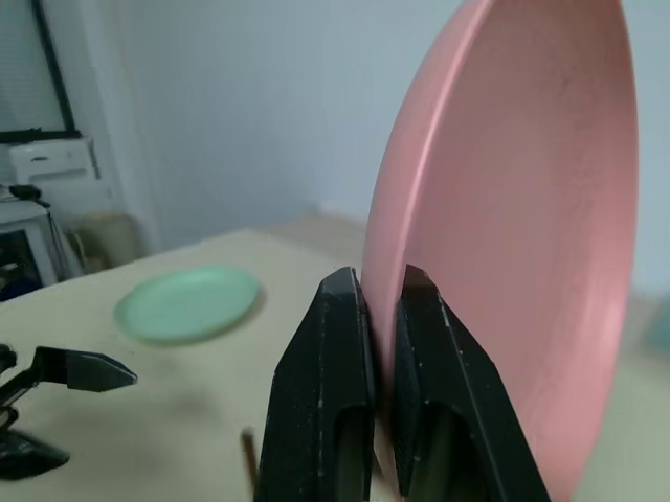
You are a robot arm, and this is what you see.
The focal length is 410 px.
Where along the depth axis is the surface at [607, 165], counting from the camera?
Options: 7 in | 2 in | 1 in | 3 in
7 in
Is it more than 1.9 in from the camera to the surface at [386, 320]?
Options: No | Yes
Yes
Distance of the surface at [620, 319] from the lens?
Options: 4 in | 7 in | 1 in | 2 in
7 in
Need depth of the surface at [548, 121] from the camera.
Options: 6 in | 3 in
6 in
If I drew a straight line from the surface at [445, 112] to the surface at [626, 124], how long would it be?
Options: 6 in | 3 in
6 in
